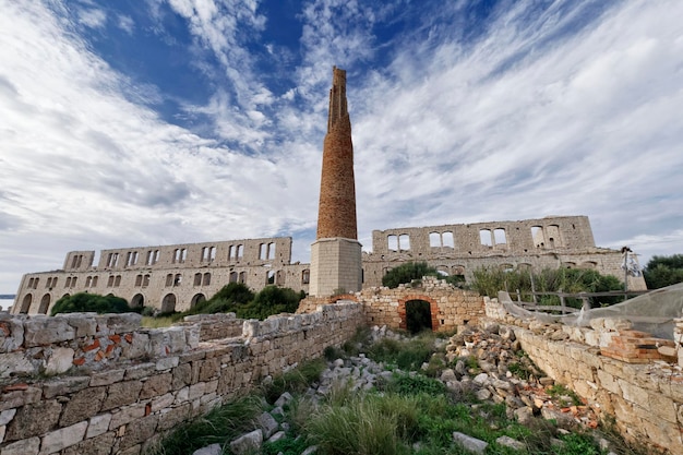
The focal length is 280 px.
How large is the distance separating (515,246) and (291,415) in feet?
82.3

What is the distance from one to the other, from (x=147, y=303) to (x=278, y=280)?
15.6 meters

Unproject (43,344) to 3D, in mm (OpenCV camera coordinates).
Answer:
(-2487, 973, 2373)

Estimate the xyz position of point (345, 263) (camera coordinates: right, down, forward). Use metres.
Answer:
(0.19, 1.77, 13.98)

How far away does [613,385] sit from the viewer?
345 cm

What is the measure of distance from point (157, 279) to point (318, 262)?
88.1ft

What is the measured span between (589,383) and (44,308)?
53.3m

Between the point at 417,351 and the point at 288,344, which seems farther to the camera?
the point at 417,351

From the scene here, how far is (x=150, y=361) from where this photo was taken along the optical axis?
3.11 meters

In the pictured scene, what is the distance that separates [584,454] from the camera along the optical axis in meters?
2.92

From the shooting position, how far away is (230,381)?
4.09 metres

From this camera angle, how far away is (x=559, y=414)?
367 centimetres

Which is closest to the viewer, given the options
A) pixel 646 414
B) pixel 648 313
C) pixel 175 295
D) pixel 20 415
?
pixel 20 415

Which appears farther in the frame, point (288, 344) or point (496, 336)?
point (496, 336)

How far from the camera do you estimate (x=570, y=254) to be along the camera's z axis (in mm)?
21969

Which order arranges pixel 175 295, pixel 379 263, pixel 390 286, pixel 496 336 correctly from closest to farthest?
pixel 496 336
pixel 390 286
pixel 379 263
pixel 175 295

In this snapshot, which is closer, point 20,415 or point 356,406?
point 20,415

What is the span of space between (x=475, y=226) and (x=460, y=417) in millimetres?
23302

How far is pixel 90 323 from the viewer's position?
2.70 m

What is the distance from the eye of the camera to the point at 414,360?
7043 millimetres

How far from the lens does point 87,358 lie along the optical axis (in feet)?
8.82

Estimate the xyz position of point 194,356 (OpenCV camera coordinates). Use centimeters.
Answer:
(-183, 161, 355)

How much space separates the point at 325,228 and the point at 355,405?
11336mm
